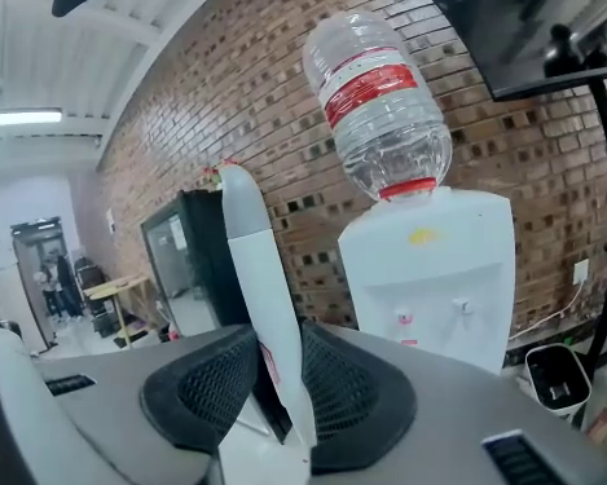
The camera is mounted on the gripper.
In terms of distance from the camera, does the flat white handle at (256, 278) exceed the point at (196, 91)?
No.
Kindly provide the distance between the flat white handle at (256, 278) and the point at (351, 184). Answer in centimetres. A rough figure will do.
I'd say 70 centimetres.
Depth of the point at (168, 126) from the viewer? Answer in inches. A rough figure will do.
Around 40 inches.
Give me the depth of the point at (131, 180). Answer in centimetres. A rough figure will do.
The point at (131, 180) sits about 142 centimetres away.
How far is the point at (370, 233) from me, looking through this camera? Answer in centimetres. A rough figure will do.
It's 34 centimetres away.
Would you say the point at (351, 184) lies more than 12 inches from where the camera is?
Yes.
